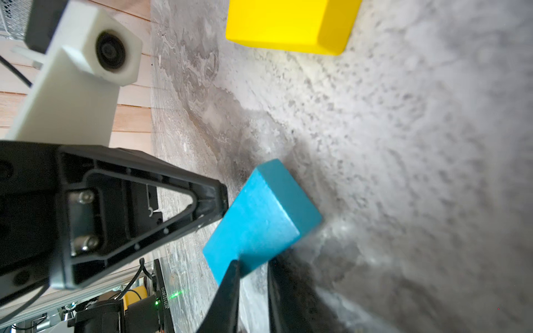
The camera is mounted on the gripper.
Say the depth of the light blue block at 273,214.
2.8 inches
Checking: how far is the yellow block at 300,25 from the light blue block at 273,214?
2.3 inches
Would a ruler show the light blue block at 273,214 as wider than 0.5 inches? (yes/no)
yes
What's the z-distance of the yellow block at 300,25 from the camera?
2.2 inches
